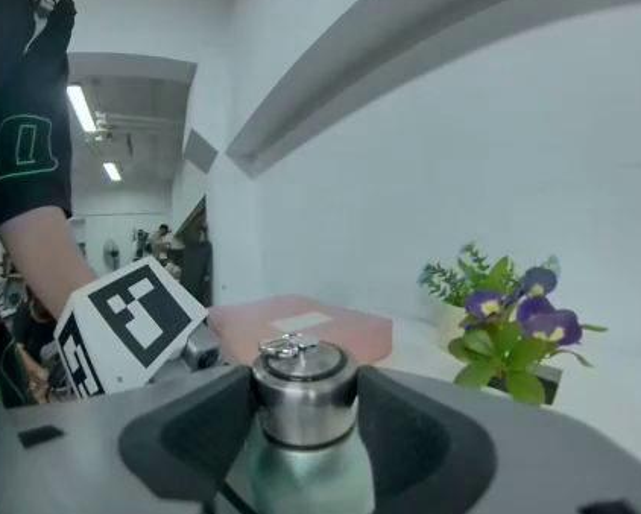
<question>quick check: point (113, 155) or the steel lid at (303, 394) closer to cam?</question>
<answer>The steel lid at (303, 394).</answer>
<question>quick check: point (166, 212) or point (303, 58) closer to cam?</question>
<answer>Point (303, 58).</answer>
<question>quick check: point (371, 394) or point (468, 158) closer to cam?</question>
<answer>Point (371, 394).</answer>
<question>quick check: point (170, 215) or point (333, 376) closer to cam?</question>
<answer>Point (333, 376).</answer>
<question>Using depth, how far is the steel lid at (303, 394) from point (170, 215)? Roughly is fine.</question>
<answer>About 5180 mm.</answer>
